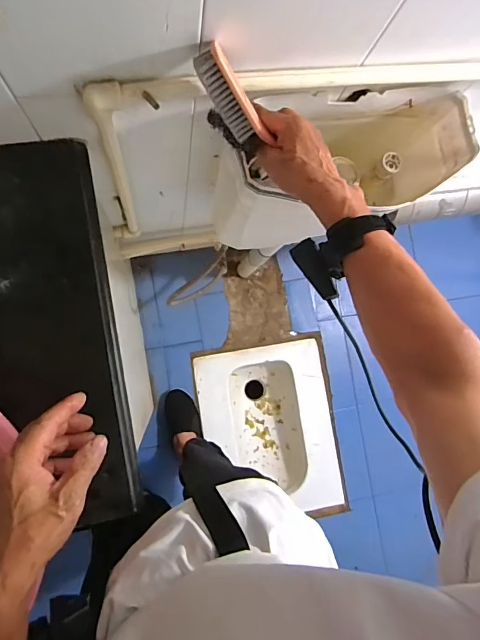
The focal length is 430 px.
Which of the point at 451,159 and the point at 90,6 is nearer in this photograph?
the point at 90,6

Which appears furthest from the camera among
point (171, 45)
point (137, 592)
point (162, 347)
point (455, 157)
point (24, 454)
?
point (162, 347)

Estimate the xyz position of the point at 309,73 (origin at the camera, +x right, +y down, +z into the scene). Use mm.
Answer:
(80, -286, 500)

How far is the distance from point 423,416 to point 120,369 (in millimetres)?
399

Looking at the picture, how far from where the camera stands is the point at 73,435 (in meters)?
0.429

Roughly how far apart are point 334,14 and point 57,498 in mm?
508

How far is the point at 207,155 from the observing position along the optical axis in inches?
27.55

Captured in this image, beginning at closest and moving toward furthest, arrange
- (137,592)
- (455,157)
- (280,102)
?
(137,592) → (280,102) → (455,157)

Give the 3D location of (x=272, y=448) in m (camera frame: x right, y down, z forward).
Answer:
(0.111, 0.444, 1.484)

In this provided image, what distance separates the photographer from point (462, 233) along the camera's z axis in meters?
1.518

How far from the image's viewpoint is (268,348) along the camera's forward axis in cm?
137.7

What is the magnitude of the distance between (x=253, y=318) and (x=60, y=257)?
0.858 metres

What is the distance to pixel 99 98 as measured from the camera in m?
0.458

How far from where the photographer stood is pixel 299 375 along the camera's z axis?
4.611 feet

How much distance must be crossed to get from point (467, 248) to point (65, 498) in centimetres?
158.8

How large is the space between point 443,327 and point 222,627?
28.1 cm

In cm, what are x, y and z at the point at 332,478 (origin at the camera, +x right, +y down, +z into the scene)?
(29.9, 51.0, 138.4)

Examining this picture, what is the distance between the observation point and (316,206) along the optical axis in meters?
0.459

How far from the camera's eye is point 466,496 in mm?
251

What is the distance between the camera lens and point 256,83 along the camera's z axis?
483 mm

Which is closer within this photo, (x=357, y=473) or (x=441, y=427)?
(x=441, y=427)

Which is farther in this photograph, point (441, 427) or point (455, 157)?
point (455, 157)

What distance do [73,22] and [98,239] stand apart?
258 millimetres
